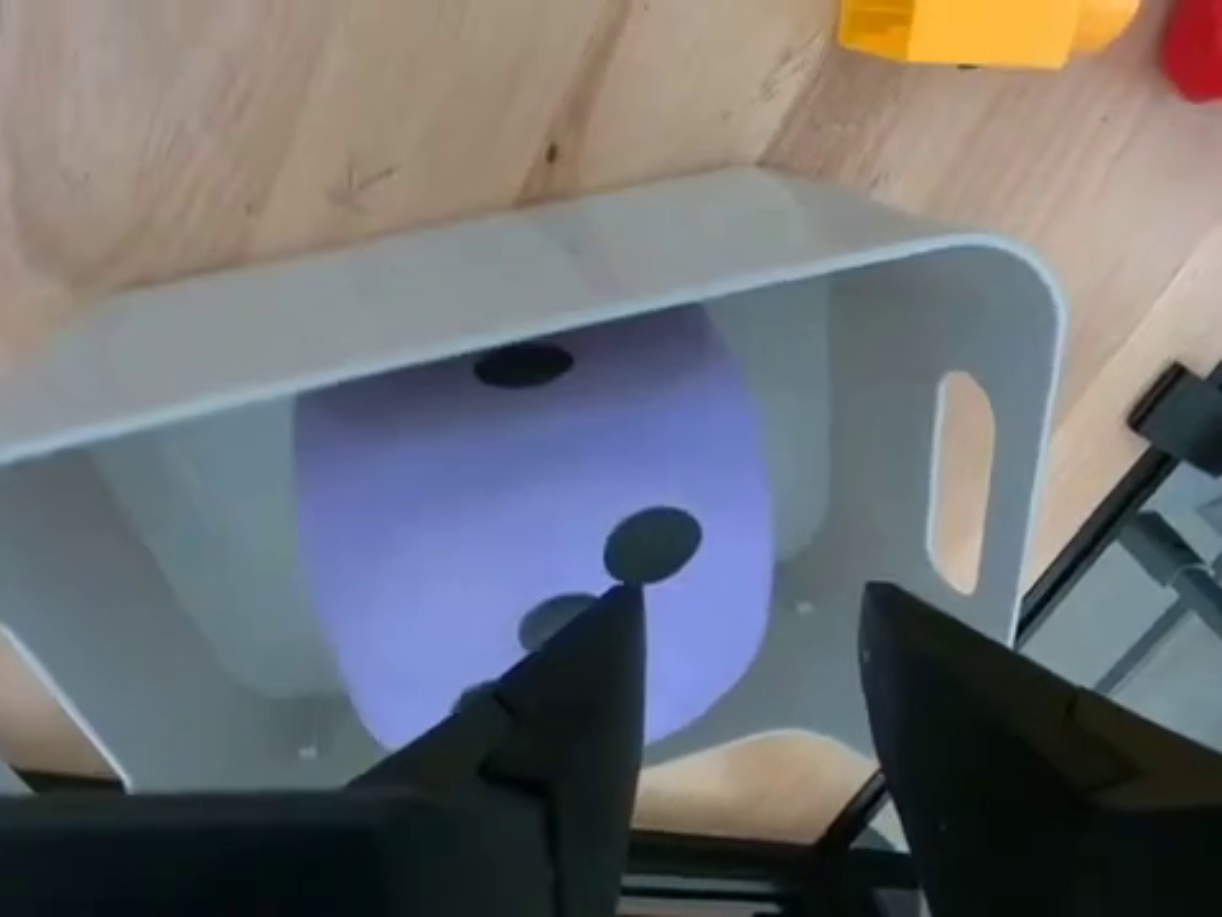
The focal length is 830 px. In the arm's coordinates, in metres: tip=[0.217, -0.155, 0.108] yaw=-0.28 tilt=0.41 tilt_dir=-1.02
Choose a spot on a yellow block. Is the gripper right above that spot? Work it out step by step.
Yellow block: pixel (1017, 42)
Where the gripper would land: (673, 476)
Offset right in the picture ≈ 0.088 m
Offset up in the picture ≈ 0.053 m
Picture right, in the arm's axes = (cos(yaw), sin(yaw)) = (cos(-0.28), sin(-0.28)) = (0.961, -0.276)
Picture up, in the arm's axes = (-sin(yaw), cos(yaw)) = (0.276, 0.961)
Move = offset right * picture right + offset up * picture up = 0.088 * (0.961, -0.276) + 0.053 * (0.276, 0.961) = (0.099, 0.027) m
Target = tip + move = (0.217, -0.155) + (0.099, 0.027) = (0.316, -0.128) m
Distance to move = sqrt(0.099^2 + 0.027^2) = 0.103 m
Lined up (within 0.02 m)? 0.103 >= 0.02, so no
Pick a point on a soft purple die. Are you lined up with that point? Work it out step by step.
Soft purple die: pixel (525, 472)
Where the gripper would land: (673, 476)
Offset right in the picture ≈ -0.023 m
Offset up in the picture ≈ 0.004 m
Picture right, in the arm's axes = (cos(yaw), sin(yaw)) = (cos(-0.28), sin(-0.28)) = (0.961, -0.276)
Picture up, in the arm's axes = (-sin(yaw), cos(yaw)) = (0.276, 0.961)
Move = offset right * picture right + offset up * picture up = -0.023 * (0.961, -0.276) + 0.004 * (0.276, 0.961) = (-0.021, 0.010) m
Target = tip + move = (0.217, -0.155) + (-0.021, 0.010) = (0.196, -0.145) m
Distance to move = sqrt((-0.021)^2 + 0.010^2) = 0.023 m
Lined up (within 0.02 m)? 0.023 >= 0.02, so no
